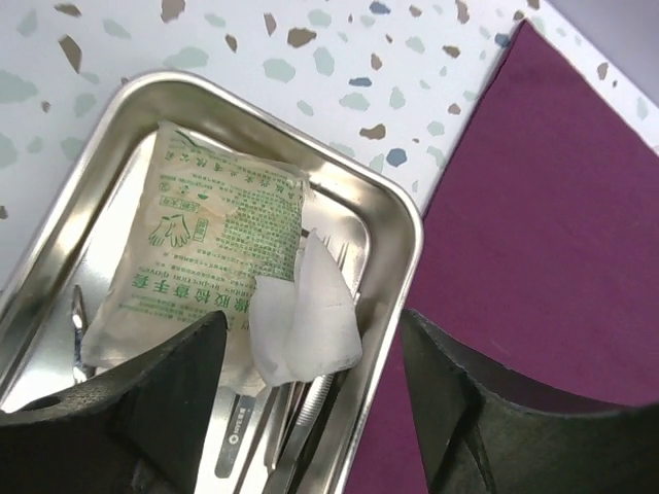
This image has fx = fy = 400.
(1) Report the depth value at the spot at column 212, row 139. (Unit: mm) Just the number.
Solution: 215
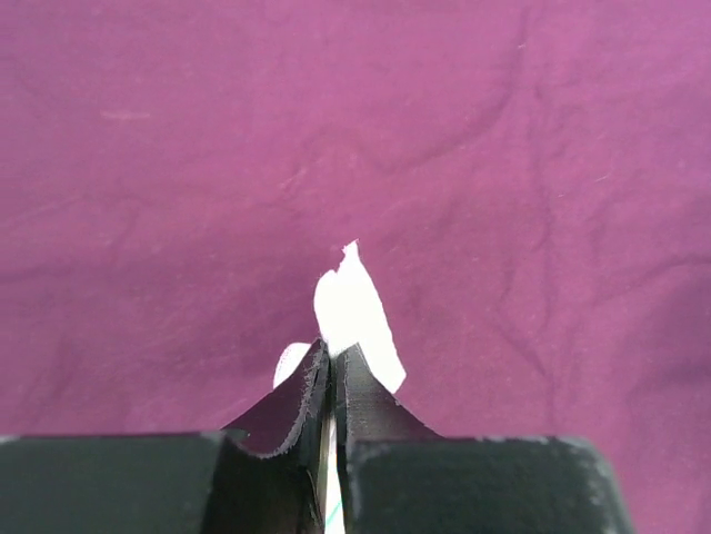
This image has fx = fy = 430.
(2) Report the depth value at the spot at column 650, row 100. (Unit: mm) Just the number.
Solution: 235
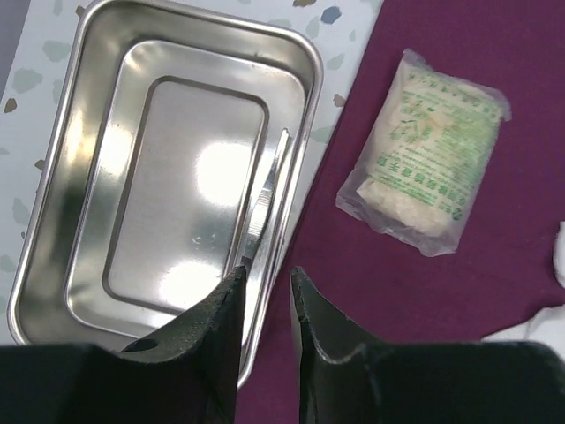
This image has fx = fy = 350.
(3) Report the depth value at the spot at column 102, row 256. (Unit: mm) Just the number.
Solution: 259
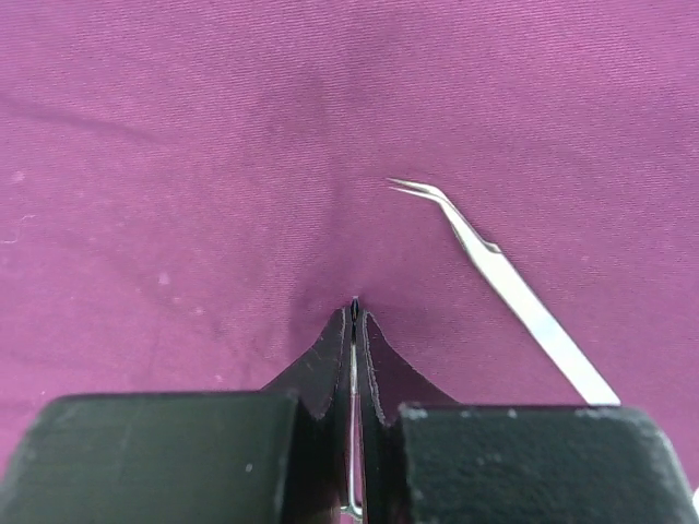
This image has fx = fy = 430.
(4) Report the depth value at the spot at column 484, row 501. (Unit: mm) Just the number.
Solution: 29
